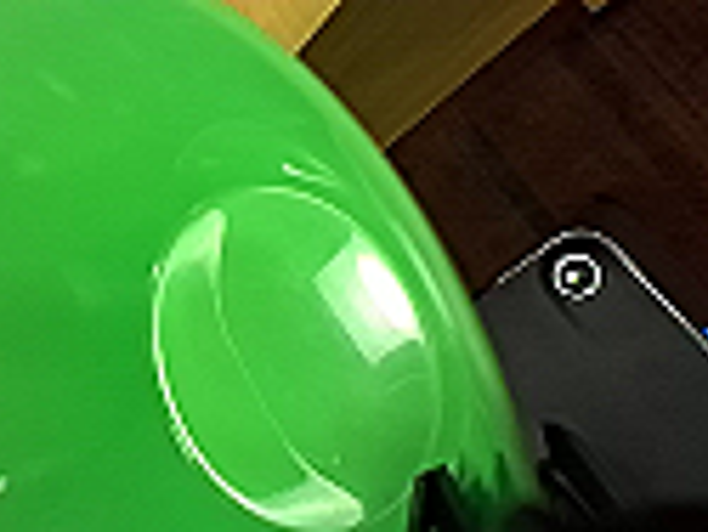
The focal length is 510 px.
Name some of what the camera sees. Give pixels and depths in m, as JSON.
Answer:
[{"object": "lime green bowl", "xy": [161, 297], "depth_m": 0.195}]

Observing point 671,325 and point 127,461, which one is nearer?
point 127,461

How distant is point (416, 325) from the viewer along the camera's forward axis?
0.517 feet

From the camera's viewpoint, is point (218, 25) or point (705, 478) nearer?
point (218, 25)

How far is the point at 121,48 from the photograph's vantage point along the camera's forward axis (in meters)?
0.136

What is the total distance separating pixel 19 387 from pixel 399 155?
92.3cm

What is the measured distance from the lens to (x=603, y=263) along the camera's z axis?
1.932ft

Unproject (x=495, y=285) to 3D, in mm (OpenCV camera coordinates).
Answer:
(190, 27, 678)

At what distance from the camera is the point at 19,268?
0.170 m

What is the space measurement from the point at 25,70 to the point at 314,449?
14.1cm

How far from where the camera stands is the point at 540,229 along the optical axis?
2.954 feet

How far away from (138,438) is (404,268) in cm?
11.3

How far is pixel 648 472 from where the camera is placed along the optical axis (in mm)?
583

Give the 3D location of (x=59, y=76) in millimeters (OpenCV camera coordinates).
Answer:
(-80, -52, 144)

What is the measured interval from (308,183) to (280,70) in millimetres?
50

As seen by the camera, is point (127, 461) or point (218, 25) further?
point (127, 461)

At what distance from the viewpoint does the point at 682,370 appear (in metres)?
0.546

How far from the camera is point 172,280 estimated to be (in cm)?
19.2
